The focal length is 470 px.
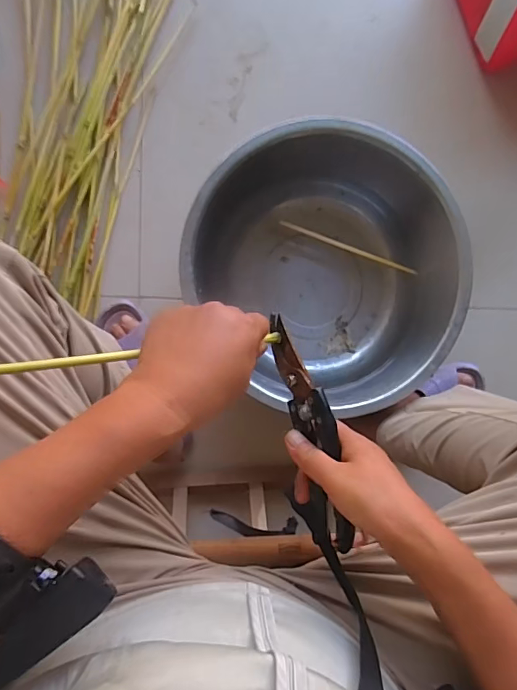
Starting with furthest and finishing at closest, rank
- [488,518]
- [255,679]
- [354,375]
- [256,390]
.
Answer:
[354,375] → [256,390] → [488,518] → [255,679]

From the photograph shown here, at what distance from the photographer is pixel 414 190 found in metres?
0.707

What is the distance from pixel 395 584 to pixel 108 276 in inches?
22.96

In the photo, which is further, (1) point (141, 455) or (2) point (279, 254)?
(2) point (279, 254)

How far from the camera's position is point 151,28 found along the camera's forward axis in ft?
2.456

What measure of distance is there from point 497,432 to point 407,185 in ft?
1.369

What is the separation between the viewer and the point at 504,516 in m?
0.361

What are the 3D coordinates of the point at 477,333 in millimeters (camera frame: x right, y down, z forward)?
(474, -24, 998)

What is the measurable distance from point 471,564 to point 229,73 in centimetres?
75.5

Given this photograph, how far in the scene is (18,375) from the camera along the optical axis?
12.95 inches

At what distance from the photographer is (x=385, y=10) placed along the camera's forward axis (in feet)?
2.526

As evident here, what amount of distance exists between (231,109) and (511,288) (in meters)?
0.628

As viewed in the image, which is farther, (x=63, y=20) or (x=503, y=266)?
(x=503, y=266)

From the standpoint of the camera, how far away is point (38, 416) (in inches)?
13.24

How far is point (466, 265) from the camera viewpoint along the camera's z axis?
62.8cm

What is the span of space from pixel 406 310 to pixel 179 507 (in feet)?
1.512

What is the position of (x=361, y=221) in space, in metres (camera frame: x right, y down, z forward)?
(0.162, -0.193, 0.742)

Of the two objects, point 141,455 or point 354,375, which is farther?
point 354,375

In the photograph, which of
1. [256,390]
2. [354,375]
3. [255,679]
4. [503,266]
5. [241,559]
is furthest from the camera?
[503,266]

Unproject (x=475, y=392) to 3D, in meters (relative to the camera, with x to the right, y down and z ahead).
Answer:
(0.282, 0.062, 0.593)

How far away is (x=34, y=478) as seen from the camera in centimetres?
24.1

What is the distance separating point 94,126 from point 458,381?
2.248 ft

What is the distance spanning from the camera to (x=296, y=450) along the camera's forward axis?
1.176ft
